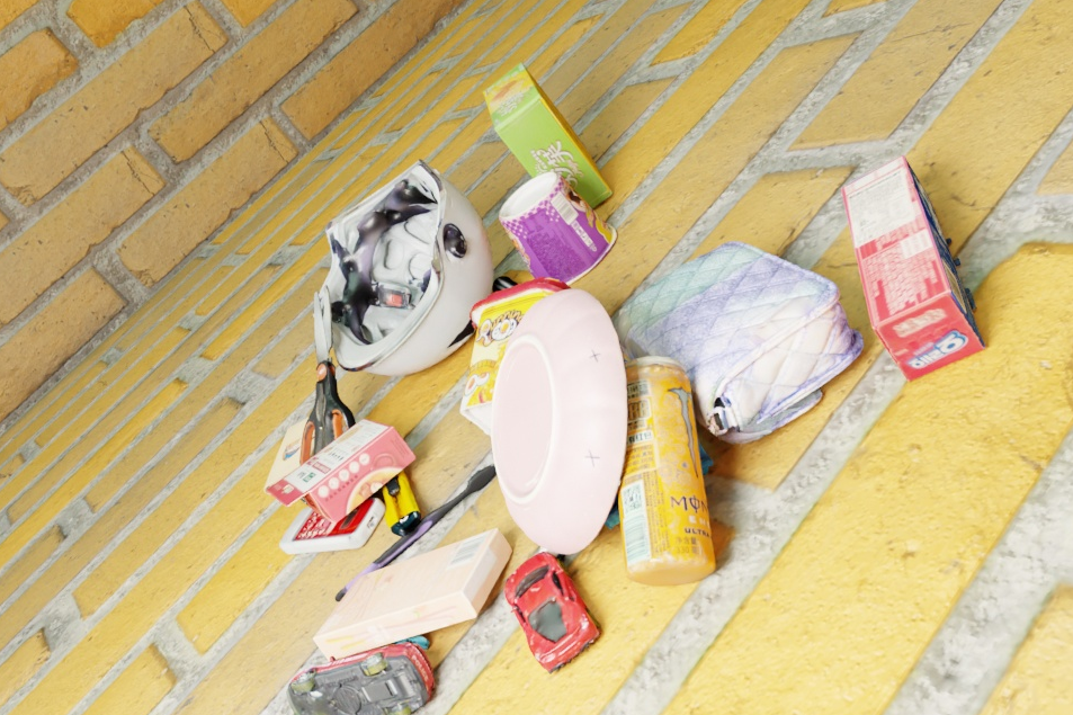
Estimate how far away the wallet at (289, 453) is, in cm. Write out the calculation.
Edges: (301, 420), (276, 483)
Actual span across the line of sight ≈ 8.1 cm
Apparent span = √((301 - 276)² + (483 - 420)²) = 68 px
Focal length ≈ 1030 px
Depth = focal length × actual span / apparent span = 1030 × 8.1 / 68 = 122.7 cm
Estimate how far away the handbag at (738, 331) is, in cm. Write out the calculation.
Edges: (676, 268), (816, 404)
Actual span across the line of sight ≈ 14.9 cm
Apparent span = √((816 - 676)² + (404 - 268)²) = 195 px
Depth = focal length × actual span / apparent span = 1030 × 14.9 / 195 = 78.7 cm
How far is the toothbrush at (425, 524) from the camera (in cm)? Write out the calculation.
Edges: (336, 596), (495, 467)
Actual span across the line of sight ≈ 18.4 cm
Apparent span = √((495 - 336)² + (596 - 467)²) = 205 px
Depth = focal length × actual span / apparent span = 1030 × 18.4 / 205 = 92.4 cm
